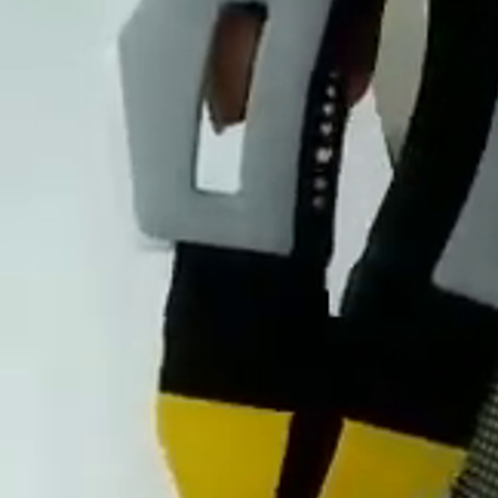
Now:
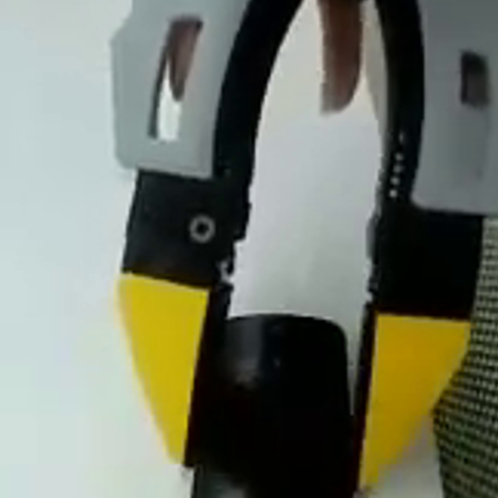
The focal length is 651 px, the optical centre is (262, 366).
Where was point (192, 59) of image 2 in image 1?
moved
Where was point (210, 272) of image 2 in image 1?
moved
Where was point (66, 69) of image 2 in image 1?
[61, 62]
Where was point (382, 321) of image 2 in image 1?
moved
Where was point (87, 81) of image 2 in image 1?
[82, 74]
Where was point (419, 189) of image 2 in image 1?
moved
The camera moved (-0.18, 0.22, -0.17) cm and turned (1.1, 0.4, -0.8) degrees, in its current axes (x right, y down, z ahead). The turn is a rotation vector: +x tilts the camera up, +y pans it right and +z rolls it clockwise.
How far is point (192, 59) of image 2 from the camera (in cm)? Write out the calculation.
In image 1: it moved, so can't triangulate
Depth ≈ 12.1 cm
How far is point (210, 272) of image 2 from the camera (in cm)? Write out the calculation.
In image 1: it moved, so can't triangulate
Depth ≈ 13.5 cm
